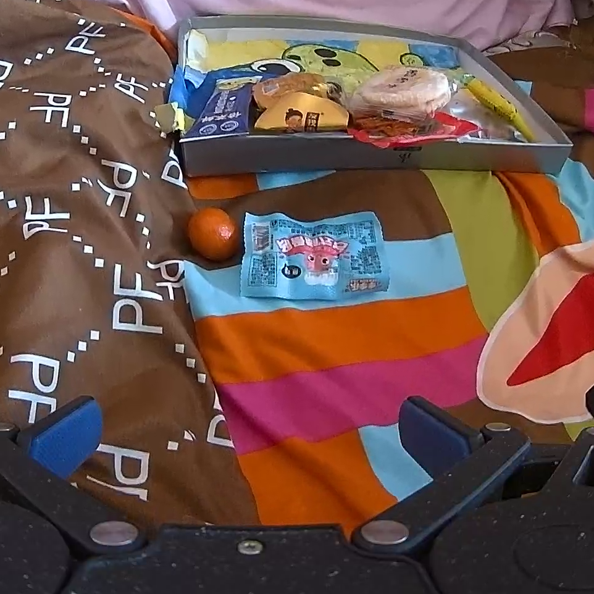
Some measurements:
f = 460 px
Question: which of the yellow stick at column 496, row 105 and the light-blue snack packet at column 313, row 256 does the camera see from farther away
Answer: yellow stick

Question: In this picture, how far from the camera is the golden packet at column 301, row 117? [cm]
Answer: 29.9

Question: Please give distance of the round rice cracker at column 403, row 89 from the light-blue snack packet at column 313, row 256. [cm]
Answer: 16.3

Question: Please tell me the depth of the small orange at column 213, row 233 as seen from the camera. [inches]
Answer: 11.7

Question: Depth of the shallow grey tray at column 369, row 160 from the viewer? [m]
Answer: 0.337

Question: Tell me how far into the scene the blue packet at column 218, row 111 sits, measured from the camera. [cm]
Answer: 32.2

